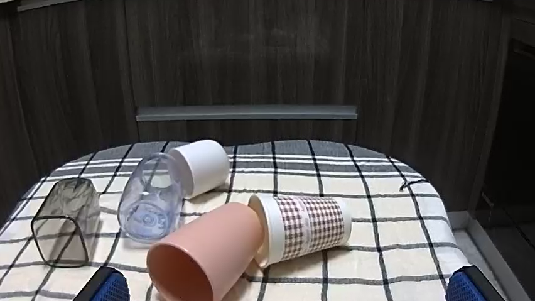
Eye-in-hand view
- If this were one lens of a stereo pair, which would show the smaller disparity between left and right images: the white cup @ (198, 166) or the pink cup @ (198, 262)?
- the white cup
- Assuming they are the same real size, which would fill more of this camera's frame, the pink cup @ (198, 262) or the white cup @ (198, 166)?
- the pink cup
